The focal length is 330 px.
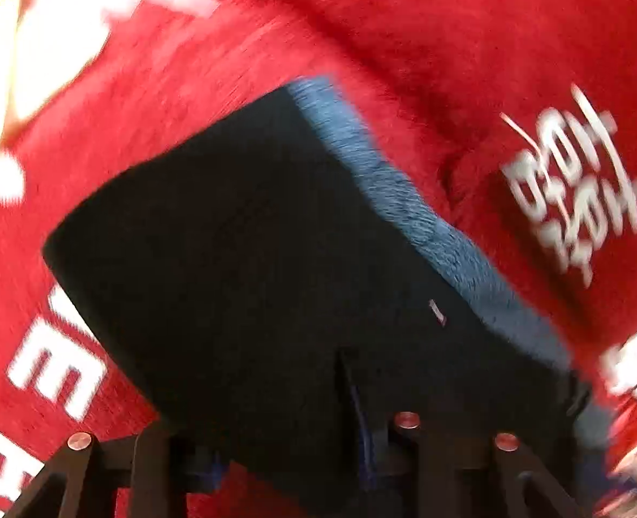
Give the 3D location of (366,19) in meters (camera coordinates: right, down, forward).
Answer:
(0.036, -0.161, 0.181)

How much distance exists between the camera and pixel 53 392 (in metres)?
0.092

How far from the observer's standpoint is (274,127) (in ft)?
0.511

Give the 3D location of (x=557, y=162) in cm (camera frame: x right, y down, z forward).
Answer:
(21.3, -8.6, 23.1)

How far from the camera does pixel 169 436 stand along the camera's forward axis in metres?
0.068

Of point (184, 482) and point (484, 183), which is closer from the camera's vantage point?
point (184, 482)

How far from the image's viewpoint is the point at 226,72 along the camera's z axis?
0.180 m

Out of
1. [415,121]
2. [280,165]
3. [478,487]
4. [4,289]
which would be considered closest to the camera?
[478,487]

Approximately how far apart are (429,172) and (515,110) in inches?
3.68

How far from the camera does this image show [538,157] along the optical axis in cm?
23.2

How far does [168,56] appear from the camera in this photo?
162mm

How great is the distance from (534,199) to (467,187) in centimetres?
6.5

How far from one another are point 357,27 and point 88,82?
17.4cm

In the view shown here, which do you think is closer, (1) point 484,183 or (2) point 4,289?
(2) point 4,289

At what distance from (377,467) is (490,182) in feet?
0.851

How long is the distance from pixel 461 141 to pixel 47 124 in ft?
0.921

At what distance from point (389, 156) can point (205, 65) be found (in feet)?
0.481

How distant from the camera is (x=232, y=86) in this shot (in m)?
0.179

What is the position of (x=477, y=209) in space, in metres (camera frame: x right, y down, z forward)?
(0.149, -0.046, 0.285)

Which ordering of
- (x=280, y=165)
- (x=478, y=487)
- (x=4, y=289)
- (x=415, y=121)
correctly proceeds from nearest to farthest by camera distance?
(x=478, y=487)
(x=4, y=289)
(x=280, y=165)
(x=415, y=121)

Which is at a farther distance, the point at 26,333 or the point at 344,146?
the point at 344,146

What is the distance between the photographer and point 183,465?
65 mm

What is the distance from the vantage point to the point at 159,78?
0.505 feet
